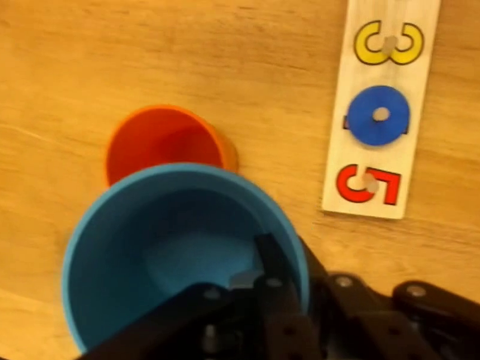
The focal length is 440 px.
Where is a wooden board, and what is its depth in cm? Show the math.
Location: (389, 74)
Edges: (335, 99), (422, 111)
Span in the image = √((422 - 335)² + (111 - 99)²) = 88 px
Real span ≈ 5.5 cm
Depth = focal length · real span / span in the image = 440 · 5.5 / 88 = 27.5 cm
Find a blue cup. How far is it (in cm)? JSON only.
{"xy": [187, 252], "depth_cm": 20.3}
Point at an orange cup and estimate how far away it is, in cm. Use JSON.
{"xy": [165, 141], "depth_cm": 32.2}
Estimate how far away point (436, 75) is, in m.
0.284
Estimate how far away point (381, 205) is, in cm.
29.9
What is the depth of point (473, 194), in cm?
29.0
